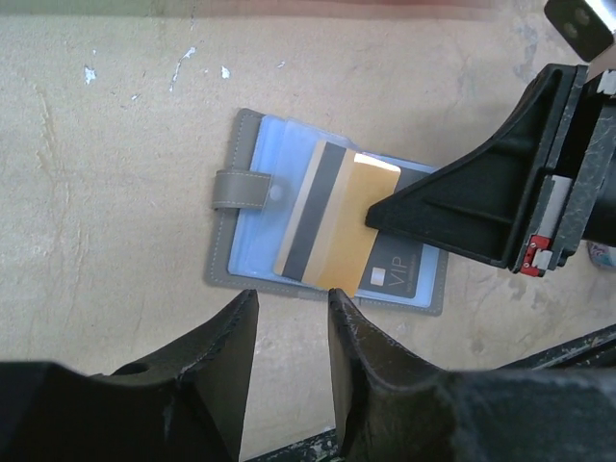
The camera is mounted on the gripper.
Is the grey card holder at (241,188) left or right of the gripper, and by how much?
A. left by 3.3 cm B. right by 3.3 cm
A
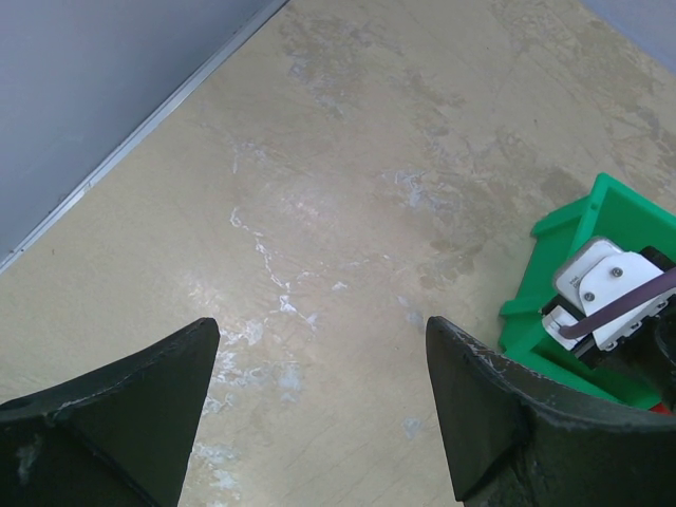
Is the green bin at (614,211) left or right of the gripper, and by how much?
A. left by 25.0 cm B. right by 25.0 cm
B
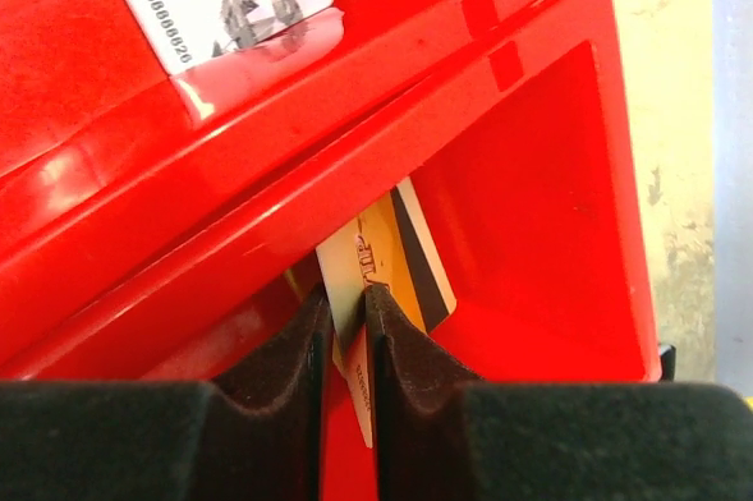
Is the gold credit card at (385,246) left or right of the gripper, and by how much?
right by 1.1 cm
